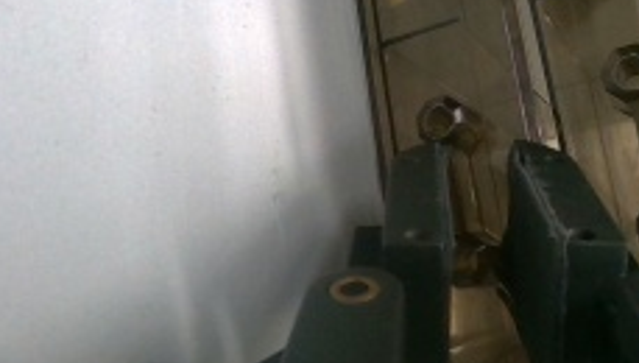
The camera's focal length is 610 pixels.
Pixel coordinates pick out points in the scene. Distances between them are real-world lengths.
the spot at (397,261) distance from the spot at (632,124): 0.05 m
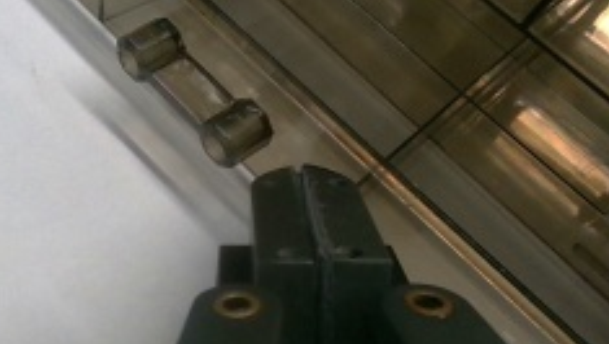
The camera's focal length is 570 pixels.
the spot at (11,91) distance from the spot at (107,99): 0.02 m
